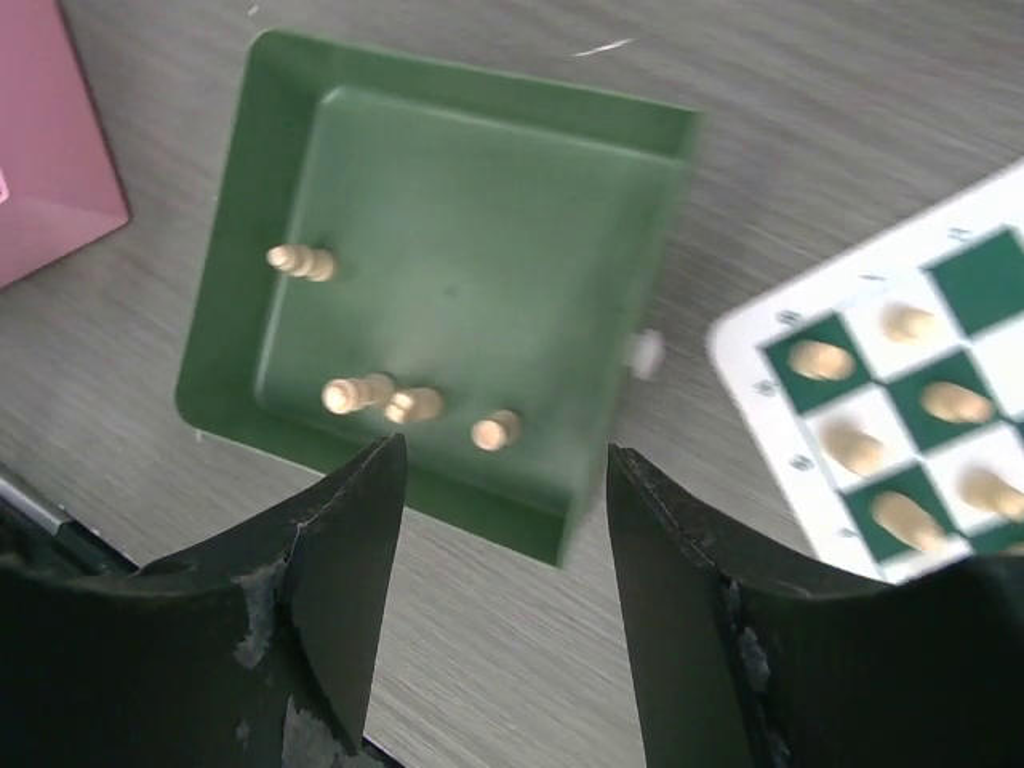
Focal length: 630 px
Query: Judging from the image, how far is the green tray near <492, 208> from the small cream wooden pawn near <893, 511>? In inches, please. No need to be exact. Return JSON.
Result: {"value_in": 9}
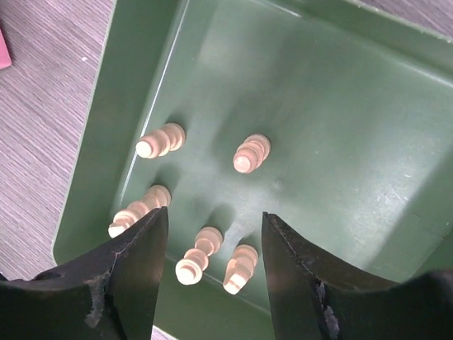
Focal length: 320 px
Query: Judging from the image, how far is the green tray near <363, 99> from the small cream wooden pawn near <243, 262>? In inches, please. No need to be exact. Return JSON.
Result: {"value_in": 4}
